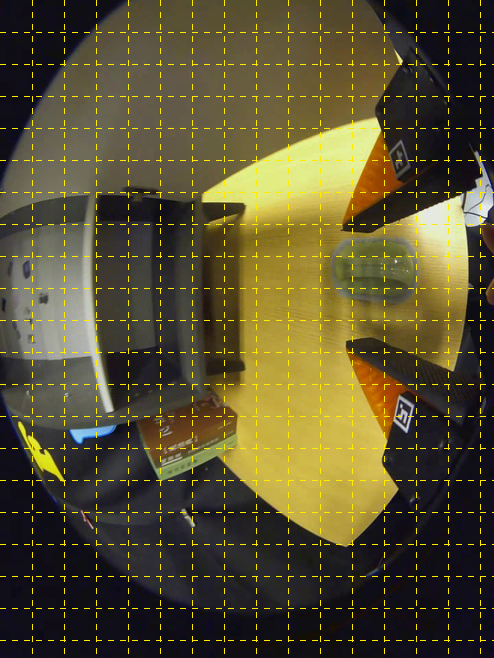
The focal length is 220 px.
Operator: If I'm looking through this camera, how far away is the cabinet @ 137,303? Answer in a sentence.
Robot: As far as I can tell, the cabinet @ 137,303 is 47.4 centimetres from the camera.
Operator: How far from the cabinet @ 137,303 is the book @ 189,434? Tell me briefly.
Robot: Straight-line distance, the book @ 189,434 to the cabinet @ 137,303: 32.0 centimetres.
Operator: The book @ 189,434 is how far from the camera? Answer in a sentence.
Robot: From where the picture was taken, the book @ 189,434 is about 42.3 centimetres away.
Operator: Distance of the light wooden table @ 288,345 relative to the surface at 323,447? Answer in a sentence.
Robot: The distance of the surface at 323,447 from the light wooden table @ 288,345 is about 18.7 centimetres.
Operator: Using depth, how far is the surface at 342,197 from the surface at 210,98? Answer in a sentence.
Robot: A string stretched from the surface at 342,197 to the surface at 210,98 would measure 20.9 centimetres.
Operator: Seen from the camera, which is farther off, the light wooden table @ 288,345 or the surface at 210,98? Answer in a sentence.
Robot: Of the light wooden table @ 288,345 and the surface at 210,98, the one farther from the camera is the light wooden table @ 288,345.
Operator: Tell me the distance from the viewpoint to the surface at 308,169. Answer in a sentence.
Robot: The estimated depth of the surface at 308,169 from the camera is 23.9 centimetres.
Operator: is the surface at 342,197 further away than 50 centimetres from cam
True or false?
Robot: false
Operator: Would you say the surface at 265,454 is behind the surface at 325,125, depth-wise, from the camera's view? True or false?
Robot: true
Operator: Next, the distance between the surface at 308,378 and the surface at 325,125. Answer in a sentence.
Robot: Measured in 3D, the distance from the surface at 308,378 to the surface at 325,125 is 31.0 centimetres.
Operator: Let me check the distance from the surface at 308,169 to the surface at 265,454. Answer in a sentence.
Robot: distance from the surface at 308,169 to the surface at 265,454 is roughly 54.5 centimetres
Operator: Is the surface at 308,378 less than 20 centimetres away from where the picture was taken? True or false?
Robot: false
